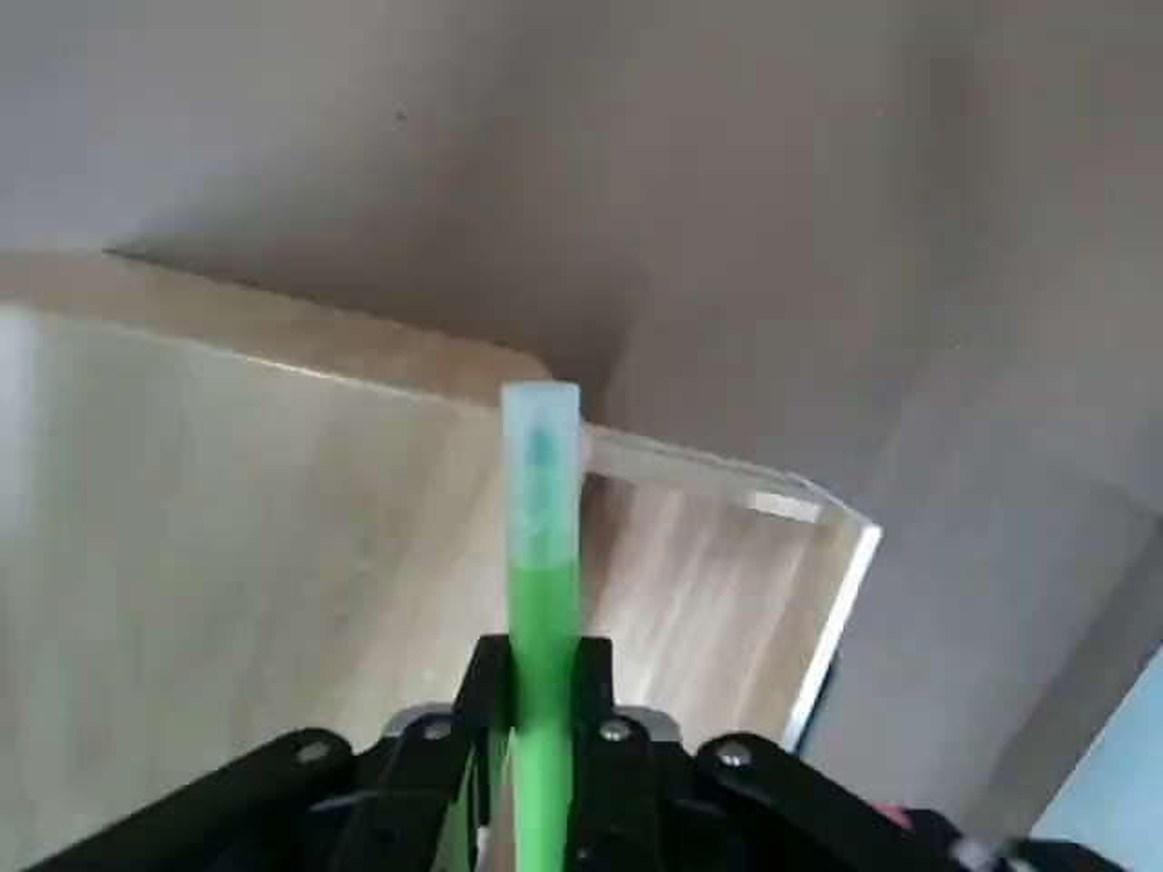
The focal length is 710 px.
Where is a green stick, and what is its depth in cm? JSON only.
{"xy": [540, 544], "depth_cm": 13.7}
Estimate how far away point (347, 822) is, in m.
0.086
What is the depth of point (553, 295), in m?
0.446
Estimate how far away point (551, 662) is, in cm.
14.0
